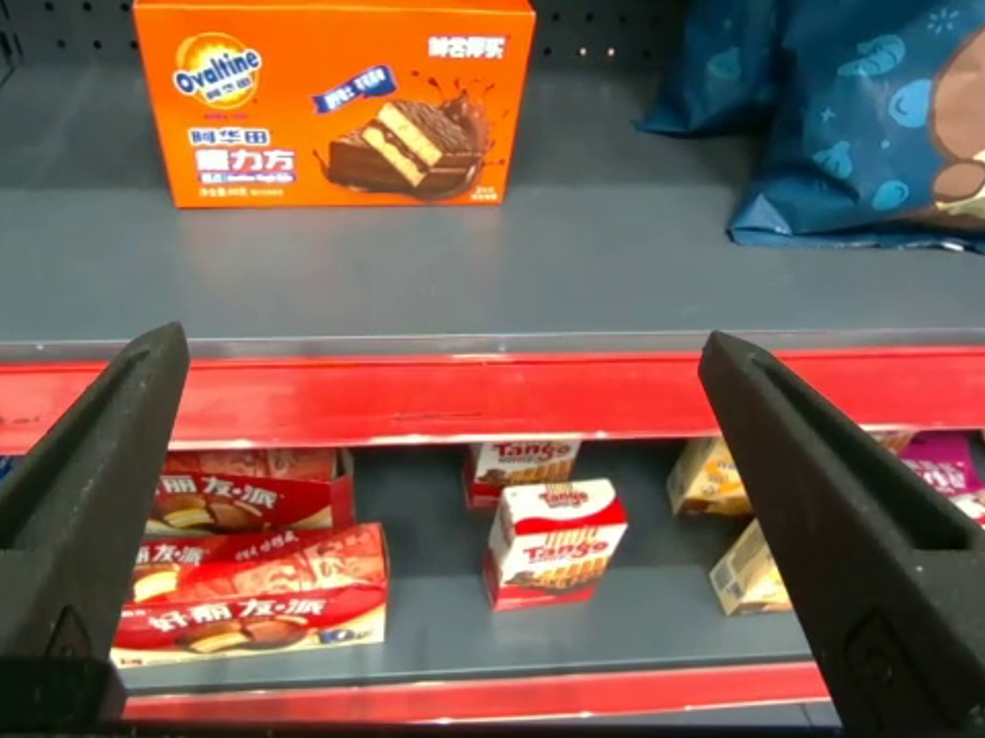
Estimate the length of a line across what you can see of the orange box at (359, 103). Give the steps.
Real span ≈ 16.3 cm
Endpoints: (152, 103), (518, 103)
Span in pixels = 518 - 152 = 366 px
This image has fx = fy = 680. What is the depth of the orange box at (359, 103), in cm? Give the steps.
Distance from the camera = focal length × real span / span in pixels = 680 × 16.3 / 366 = 30.3 cm
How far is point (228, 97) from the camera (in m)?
0.296
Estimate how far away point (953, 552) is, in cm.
7.7
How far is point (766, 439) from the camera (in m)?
0.103
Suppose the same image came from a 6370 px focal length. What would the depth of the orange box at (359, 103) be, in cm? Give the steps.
Distance from the camera = focal length × real span / span in pixels = 6370 × 16.3 / 366 = 283.7 cm
